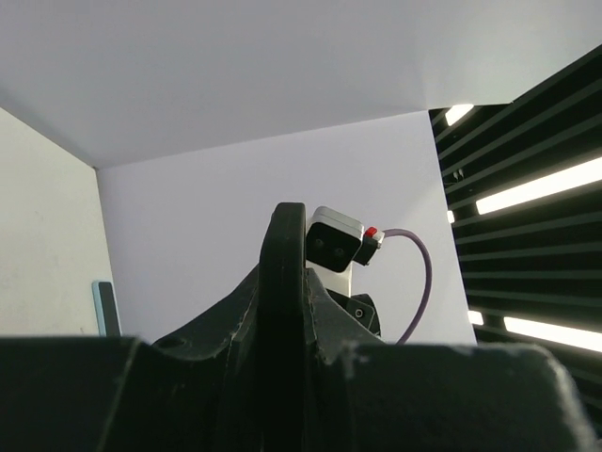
Measured from the camera, the surface at (558,276) is 85.8 inches away.
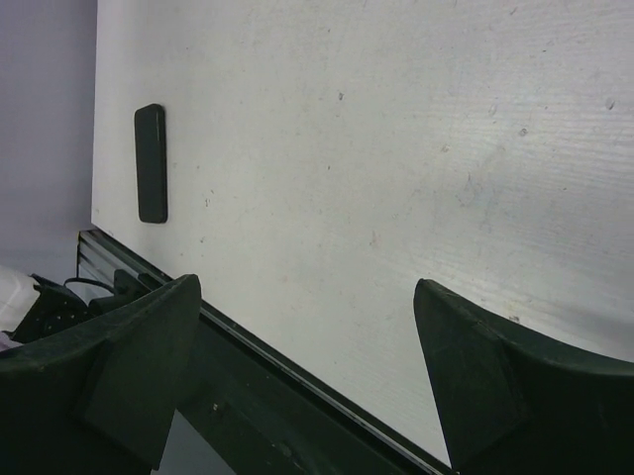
Measured from the camera, the surface at (460,245) is 9.1 inches away.
